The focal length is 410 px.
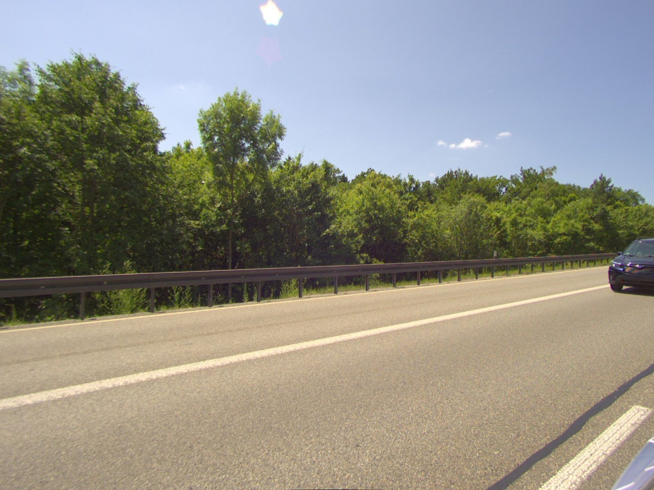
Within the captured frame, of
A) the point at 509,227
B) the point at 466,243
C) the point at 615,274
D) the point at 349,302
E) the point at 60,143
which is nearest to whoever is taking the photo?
the point at 349,302

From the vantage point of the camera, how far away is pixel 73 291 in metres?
7.79

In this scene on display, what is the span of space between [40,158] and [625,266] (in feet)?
59.7

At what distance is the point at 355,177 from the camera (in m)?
64.5

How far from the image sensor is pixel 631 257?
488 inches

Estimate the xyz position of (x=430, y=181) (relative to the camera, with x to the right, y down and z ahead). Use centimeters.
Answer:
(1900, -1133, 7415)

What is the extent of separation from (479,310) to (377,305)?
7.22 ft

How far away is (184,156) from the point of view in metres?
27.2

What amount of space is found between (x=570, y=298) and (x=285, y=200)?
41.7 feet

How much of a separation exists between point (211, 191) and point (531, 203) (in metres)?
43.3

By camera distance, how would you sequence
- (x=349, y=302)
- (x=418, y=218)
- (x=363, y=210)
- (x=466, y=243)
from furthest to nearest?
1. (x=466, y=243)
2. (x=418, y=218)
3. (x=363, y=210)
4. (x=349, y=302)

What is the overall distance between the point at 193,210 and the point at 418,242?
12.1 metres

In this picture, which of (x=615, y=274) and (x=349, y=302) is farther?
(x=615, y=274)

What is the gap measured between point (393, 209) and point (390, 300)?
15.1 m

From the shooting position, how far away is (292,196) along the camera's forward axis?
18020 mm

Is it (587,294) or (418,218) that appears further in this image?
(418,218)

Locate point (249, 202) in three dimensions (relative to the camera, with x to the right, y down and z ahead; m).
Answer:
(-3.70, -1.98, 19.59)

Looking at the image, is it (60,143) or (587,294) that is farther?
(60,143)

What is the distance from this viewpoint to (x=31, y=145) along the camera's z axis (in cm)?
1450

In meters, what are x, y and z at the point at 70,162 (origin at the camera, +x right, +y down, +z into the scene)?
(-8.17, -2.52, 13.06)

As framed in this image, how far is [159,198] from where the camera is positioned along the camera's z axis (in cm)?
1571

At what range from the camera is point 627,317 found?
8.16 m

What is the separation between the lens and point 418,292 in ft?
38.5
